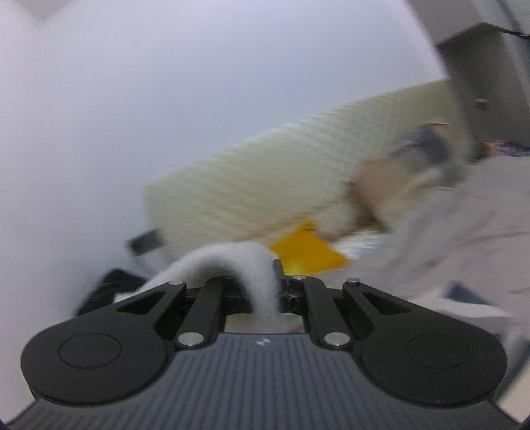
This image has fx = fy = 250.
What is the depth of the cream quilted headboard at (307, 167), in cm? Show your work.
True size ~ 47.7 cm
Edges: (292, 123), (329, 233)
Size in pixels = sqrt((329 - 292)**2 + (233 - 123)**2) = 116 px
Depth = focal length * true size / size in pixels = 250 * 47.7 / 116 = 102.8 cm
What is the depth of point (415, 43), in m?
1.044
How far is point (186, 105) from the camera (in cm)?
98.3
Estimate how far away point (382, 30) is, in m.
1.013
